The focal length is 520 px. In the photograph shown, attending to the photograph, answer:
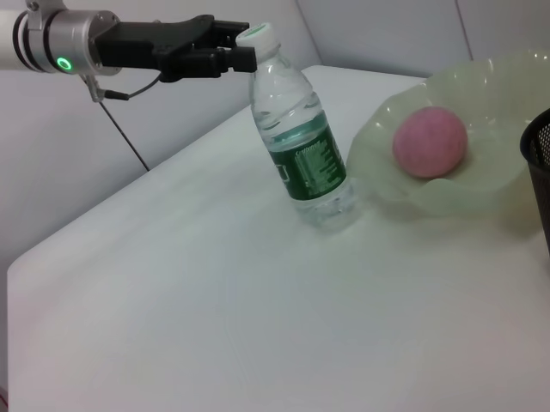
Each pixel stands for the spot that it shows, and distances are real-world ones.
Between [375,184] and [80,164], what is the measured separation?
1.776ft

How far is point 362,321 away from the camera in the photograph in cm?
39.1

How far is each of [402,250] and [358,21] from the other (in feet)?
1.407

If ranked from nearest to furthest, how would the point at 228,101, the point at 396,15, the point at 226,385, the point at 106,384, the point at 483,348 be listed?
the point at 483,348
the point at 226,385
the point at 106,384
the point at 396,15
the point at 228,101

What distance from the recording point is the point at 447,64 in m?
0.624

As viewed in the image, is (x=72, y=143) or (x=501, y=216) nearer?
(x=501, y=216)

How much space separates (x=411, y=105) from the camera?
1.737 feet

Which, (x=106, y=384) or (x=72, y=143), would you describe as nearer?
(x=106, y=384)

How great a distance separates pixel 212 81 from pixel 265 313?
1.737 ft

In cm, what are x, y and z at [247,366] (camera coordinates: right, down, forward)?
(-2.6, 12.5, 40.7)

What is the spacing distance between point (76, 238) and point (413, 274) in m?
0.538

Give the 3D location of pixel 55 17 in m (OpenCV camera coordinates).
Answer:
(-0.195, -0.164, 0.454)

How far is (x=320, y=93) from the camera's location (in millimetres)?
798

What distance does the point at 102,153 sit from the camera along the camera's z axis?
2.711 ft

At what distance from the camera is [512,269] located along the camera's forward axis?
36.8 centimetres

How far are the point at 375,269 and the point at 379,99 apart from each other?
0.324 m

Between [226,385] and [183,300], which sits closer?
[226,385]

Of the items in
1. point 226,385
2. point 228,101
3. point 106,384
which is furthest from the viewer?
point 228,101

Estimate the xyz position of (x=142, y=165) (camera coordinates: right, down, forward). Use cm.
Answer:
(-22.9, -6.9, 86.3)

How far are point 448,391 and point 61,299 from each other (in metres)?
0.483

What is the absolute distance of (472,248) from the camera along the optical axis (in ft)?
1.316

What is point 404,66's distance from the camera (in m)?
0.708

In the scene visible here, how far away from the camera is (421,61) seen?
666 millimetres
